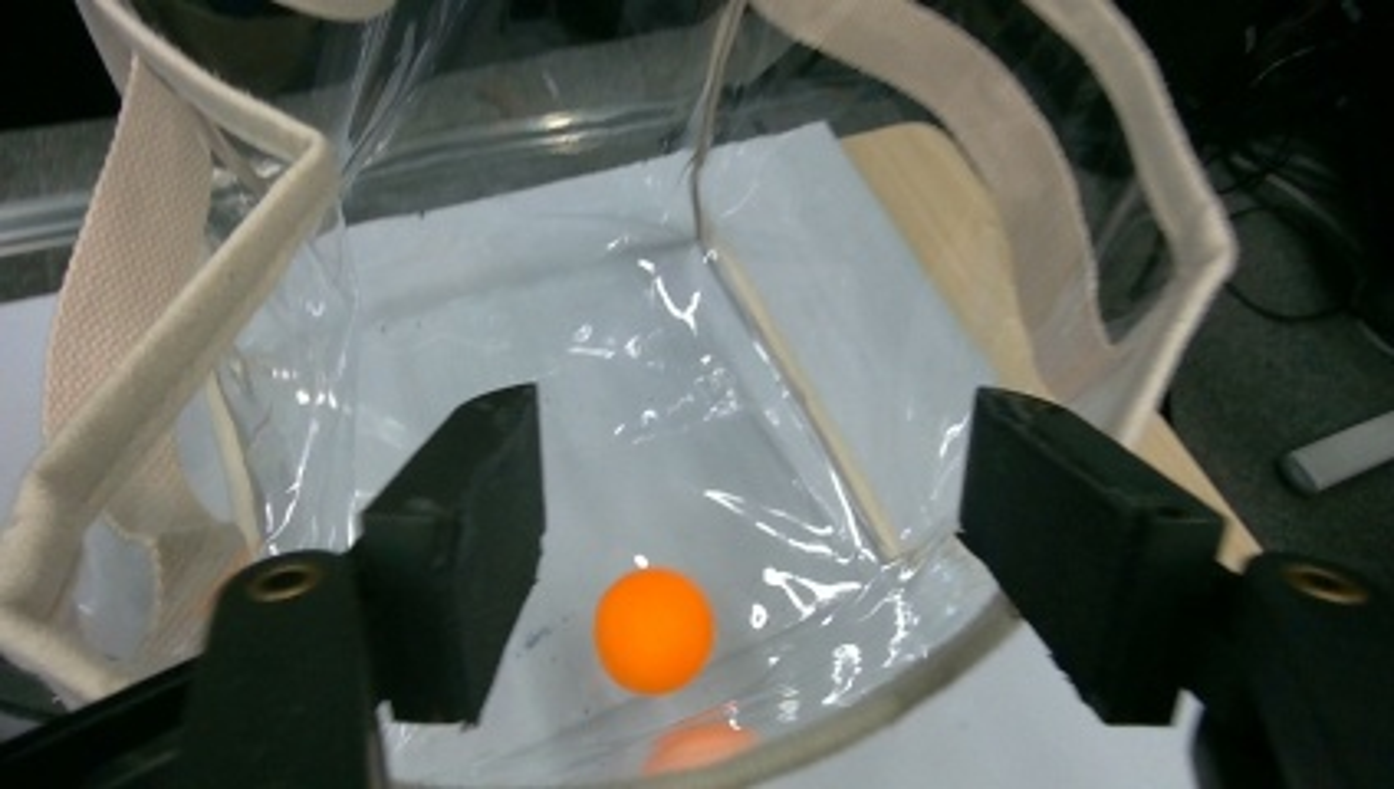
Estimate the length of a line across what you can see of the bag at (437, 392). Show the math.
Physical size ≈ 24.2 cm
Endpoints: (47, 392), (1158, 392)
Size in pixels = 1158 - 47 = 1111 px
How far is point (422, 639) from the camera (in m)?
0.069
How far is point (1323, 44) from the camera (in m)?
1.370
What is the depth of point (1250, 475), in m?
1.136
